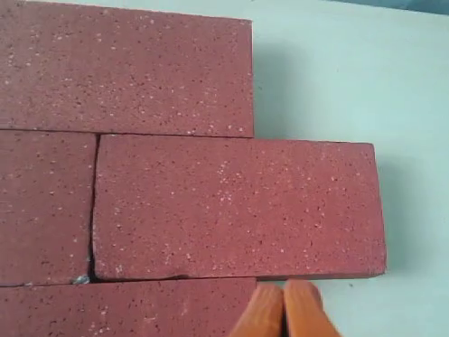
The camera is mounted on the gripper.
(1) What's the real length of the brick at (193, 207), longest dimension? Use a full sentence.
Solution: The overall length of the brick at (193, 207) works out to 23.3 cm.
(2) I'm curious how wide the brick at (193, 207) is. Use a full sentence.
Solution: The breadth of the brick at (193, 207) is about 11.5 cm.
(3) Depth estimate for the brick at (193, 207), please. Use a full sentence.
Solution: The range from the camera to the brick at (193, 207) is 35.8 cm.
